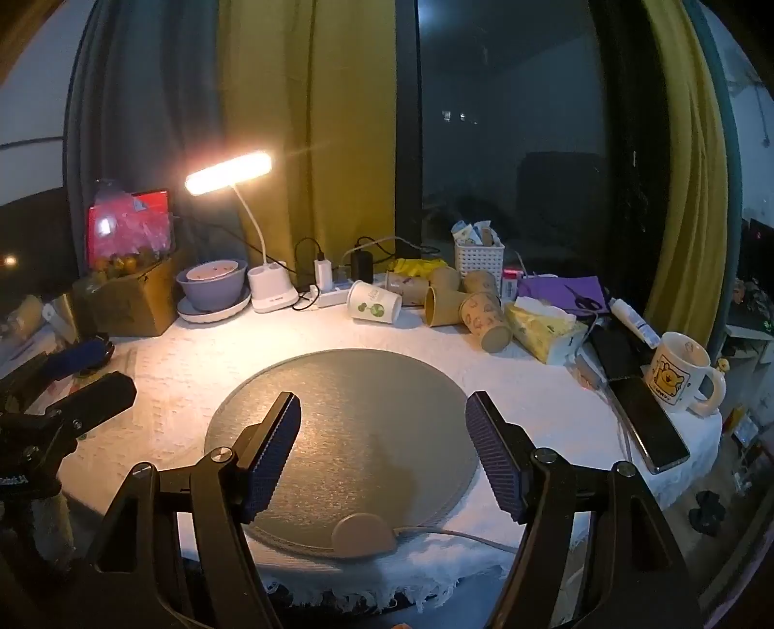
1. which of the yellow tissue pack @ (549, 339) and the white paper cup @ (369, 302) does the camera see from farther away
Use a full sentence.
Between the yellow tissue pack @ (549, 339) and the white paper cup @ (369, 302), the greater distance from the camera belongs to the white paper cup.
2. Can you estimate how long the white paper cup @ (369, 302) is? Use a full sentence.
The span of the white paper cup @ (369, 302) along its longest direction is 0.095 metres.
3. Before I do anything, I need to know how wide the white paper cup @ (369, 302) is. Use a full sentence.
The real-world width of the white paper cup @ (369, 302) is close to 0.060 metres.
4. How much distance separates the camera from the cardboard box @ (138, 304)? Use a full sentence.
The camera is separated from the cardboard box @ (138, 304) by 0.437 metres.
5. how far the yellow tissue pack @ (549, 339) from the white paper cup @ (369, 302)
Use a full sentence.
Between the yellow tissue pack @ (549, 339) and the white paper cup @ (369, 302), the distance is 0.302 metres.
